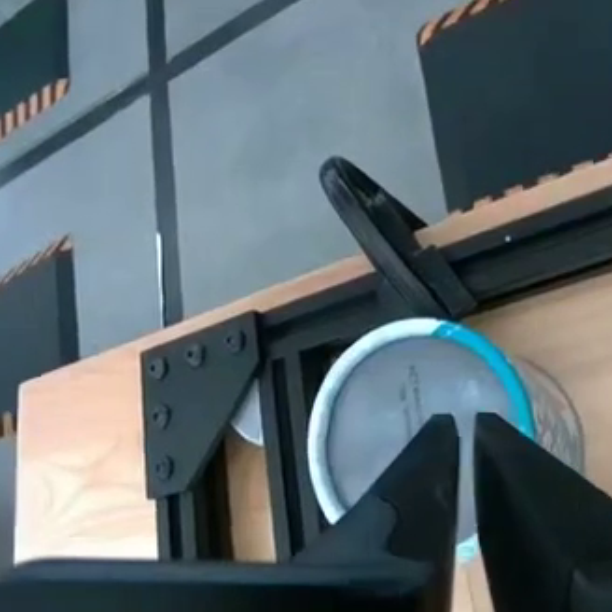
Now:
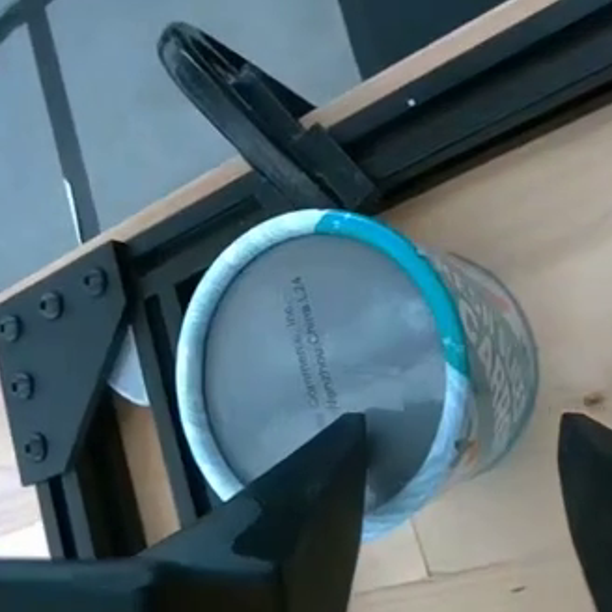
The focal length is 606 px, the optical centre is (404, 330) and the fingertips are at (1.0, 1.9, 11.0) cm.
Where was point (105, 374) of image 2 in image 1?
[231, 415]
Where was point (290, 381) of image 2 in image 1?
[397, 443]
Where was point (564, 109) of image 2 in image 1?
out of view
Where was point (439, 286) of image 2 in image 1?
[520, 388]
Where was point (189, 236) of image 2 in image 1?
[314, 314]
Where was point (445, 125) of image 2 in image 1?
[532, 258]
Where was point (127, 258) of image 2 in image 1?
[263, 326]
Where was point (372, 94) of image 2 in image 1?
[475, 224]
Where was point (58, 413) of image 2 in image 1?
[187, 442]
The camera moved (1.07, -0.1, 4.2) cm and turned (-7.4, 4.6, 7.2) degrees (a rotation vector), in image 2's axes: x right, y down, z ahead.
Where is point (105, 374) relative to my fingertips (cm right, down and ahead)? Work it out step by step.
Same point in image 1: (231, 415)
Lens distortion: small
With the camera's turn undone = (231, 415) rotated by (7.4, -4.6, -7.2) degrees = (187, 362)
Shift in x = 187 - 105 = 82 px
Pixels from centre = 187 - 404 = -217 px
Depth = (focal length * move right - pixels from centre * move ahead) / shift = (606 * 1.07 - (-217) * 4.2) / 82 = (648.42 - (-911.4)) / 82 = 1559.82 / 82 = 19.0 cm
Right of the camera = (x - centre x) * depth / focal length = (105 - 404) * 19.0 / 606 = -9.4 cm
Down from the camera = (y - centre y) * depth / focal length = (374 - 330) * 19.0 / 606 = 1.4 cm
From the fingertips = (right, down, depth) - fingertips = (-9.4, 1.4, 19.0) - (1.0, 1.9, 11.0) = (-10.4, -0.5, 8.0) cm
Between the fingers? no
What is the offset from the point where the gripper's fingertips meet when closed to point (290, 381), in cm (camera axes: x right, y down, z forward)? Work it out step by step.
Same point in image 1: (397, 443)
Lens distortion: small
With the camera's turn undone = (397, 443) rotated by (7.4, -4.6, -7.2) degrees = (358, 367)
Shift in x = 358 - 290 = 68 px
Pixels from centre = 358 - 404 = -46 px
Depth = (focal length * move right - pixels from centre * move ahead) / shift = (606 * 1.07 - (-46) * 4.2) / 68 = (648.42 - (-193.2)) / 68 = 841.62 / 68 = 12.4 cm
Right of the camera = (x - centre x) * depth / focal length = (290 - 404) * 12.4 / 606 = -2.3 cm
Down from the camera = (y - centre y) * depth / focal length = (381 - 330) * 12.4 / 606 = 1.0 cm
From the fingertips = (right, down, depth) - fingertips = (-2.3, 1.0, 12.4) - (1.0, 1.9, 11.0) = (-3.3, -0.9, 1.4) cm
Between the fingers? no
